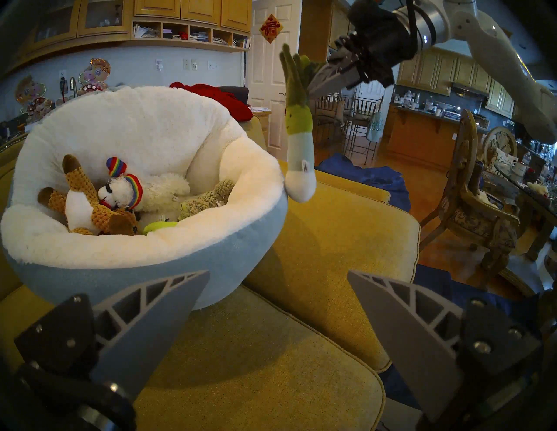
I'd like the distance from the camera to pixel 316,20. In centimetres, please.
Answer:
277.3 cm
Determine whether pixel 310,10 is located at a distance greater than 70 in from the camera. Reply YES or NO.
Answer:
YES
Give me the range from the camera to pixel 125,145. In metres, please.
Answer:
0.331 m
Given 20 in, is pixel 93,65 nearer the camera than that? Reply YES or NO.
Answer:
NO
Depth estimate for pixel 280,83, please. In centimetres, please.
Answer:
241.6 cm
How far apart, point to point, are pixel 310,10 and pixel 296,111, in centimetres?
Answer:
391.4 cm
